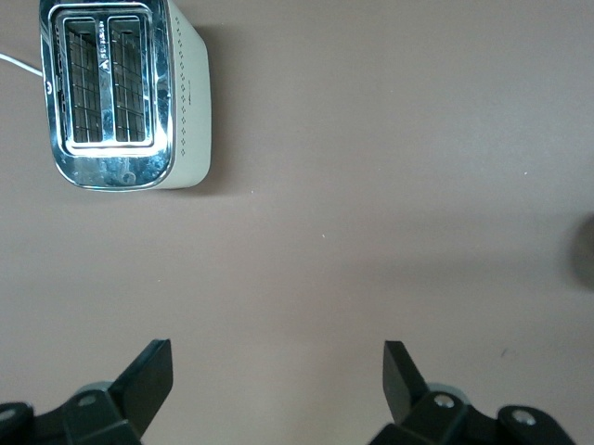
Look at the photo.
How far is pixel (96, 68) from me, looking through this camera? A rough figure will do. 0.45 m
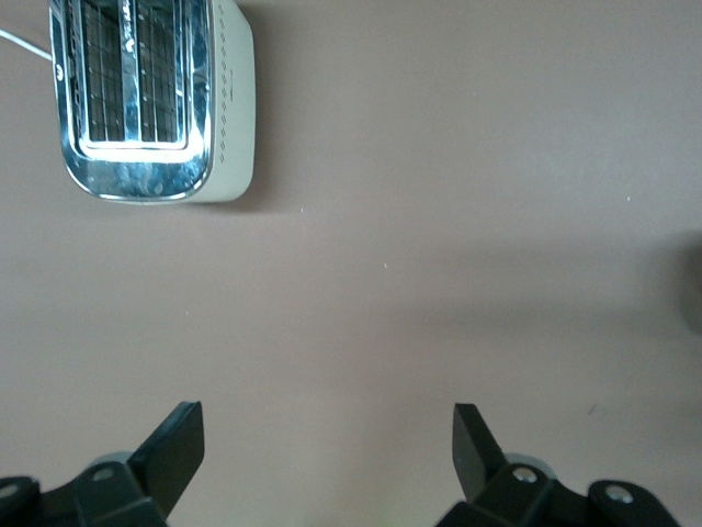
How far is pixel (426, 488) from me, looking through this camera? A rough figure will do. 0.65 m
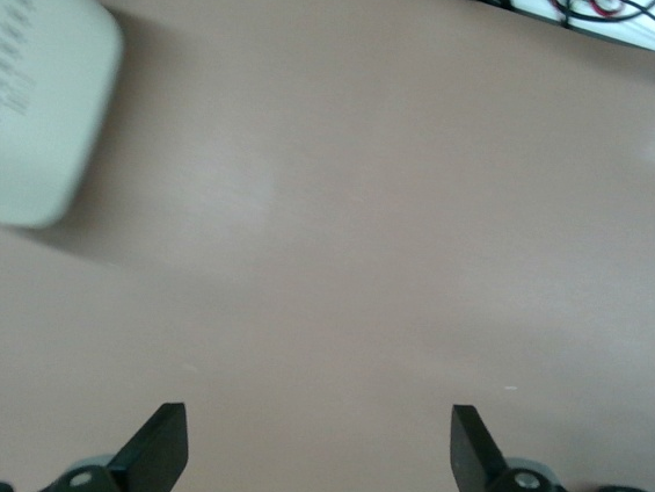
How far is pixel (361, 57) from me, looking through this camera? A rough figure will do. 0.48 m
